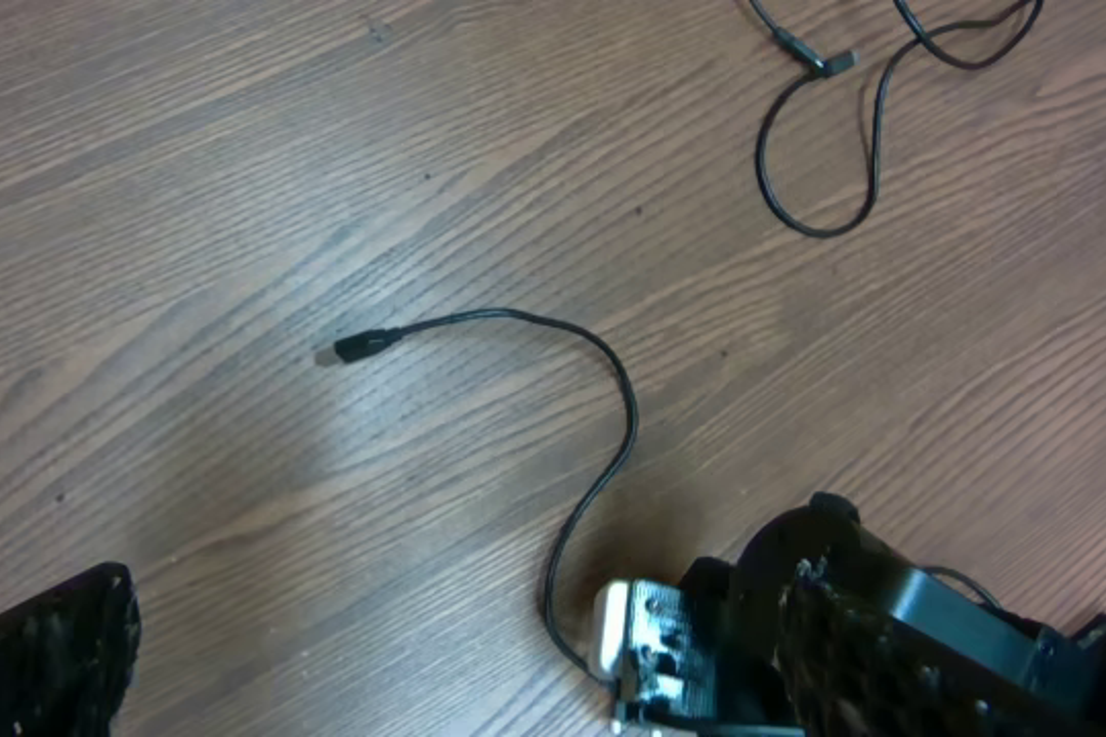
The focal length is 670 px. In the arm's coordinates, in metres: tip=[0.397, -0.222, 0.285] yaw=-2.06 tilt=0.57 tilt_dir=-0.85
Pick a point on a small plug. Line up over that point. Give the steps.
Small plug: at (359, 347)
Where the gripper would land: (350, 464)
Offset right in the picture ~ 0.004 m
Offset up in the picture ~ 0.068 m
Picture right, in the arm's axes = (cos(yaw), sin(yaw)) = (cos(-2.06), sin(-2.06)) = (-0.470, -0.883)
Picture up, in the arm's axes = (-sin(yaw), cos(yaw)) = (0.883, -0.470)
Move = offset right * picture right + offset up * picture up = 0.004 * (-0.470, -0.883) + 0.068 * (0.883, -0.470) = (0.058, -0.035) m
Target = tip + move = (0.397, -0.222) + (0.058, -0.035) = (0.455, -0.257) m
Distance to move = sqrt(0.058**2 + (-0.035)**2) = 0.068 m
Lined up to begin with (within 0.02 m)? 0.068 >= 0.02, so no
